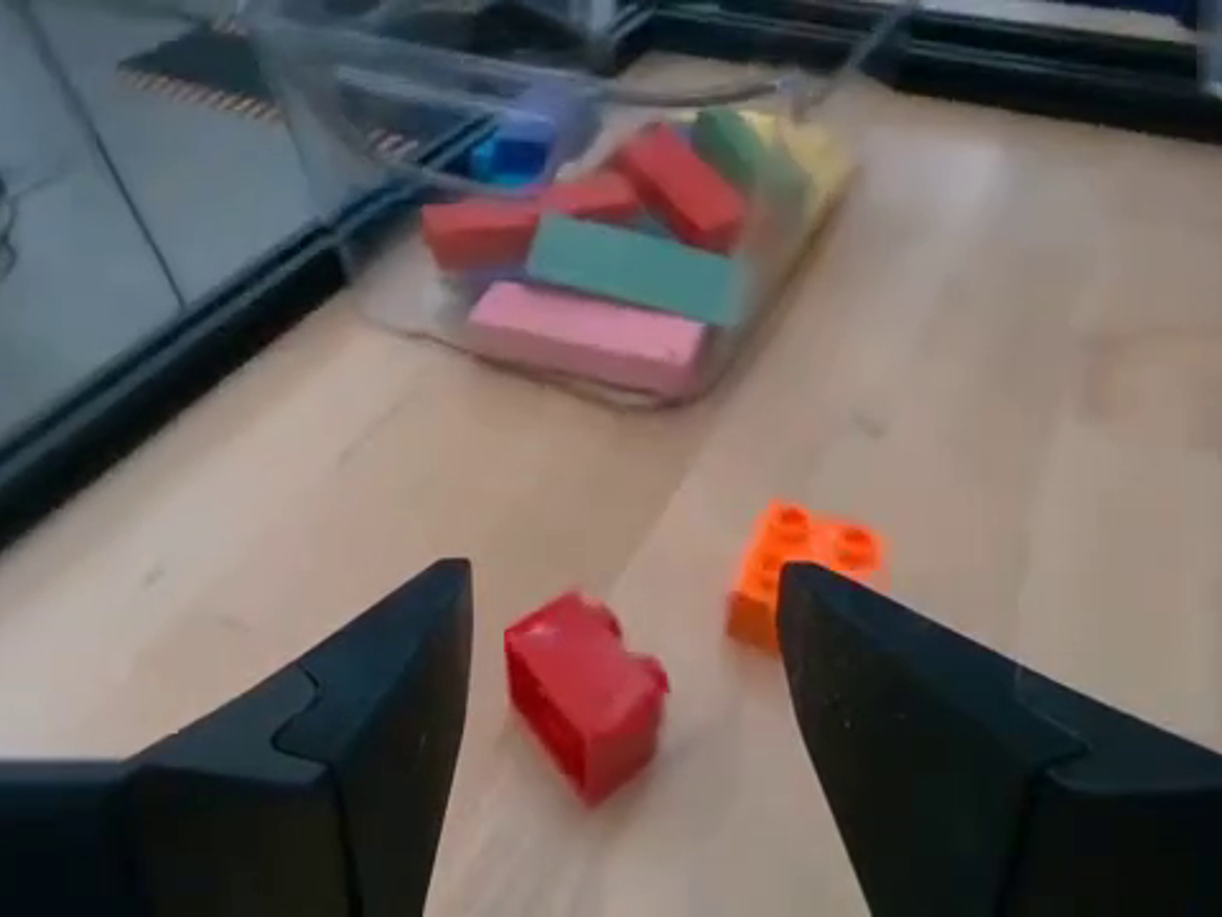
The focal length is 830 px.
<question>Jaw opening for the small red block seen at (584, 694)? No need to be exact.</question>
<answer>4 centimetres</answer>
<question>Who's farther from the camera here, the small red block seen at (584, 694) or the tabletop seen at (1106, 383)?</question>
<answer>the tabletop</answer>
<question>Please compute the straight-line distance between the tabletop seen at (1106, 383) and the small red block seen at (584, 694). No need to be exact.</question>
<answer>22 centimetres</answer>
